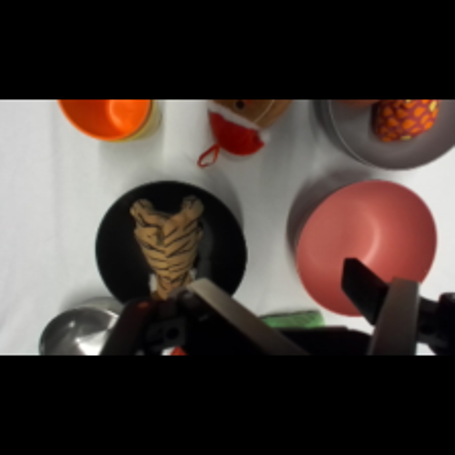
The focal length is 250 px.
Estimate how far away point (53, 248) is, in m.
0.34
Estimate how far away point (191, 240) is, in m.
0.28
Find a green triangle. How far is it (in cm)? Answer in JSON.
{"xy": [295, 319], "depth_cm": 36.8}
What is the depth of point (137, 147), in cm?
31.7
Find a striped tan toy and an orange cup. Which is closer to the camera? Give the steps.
Striped tan toy: at (167, 238), depth ≈ 25.9 cm
Orange cup: at (106, 114), depth ≈ 30.2 cm
Comparison: 25.9 < 30.2
Answer: striped tan toy
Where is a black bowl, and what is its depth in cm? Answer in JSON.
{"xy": [116, 244], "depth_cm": 31.3}
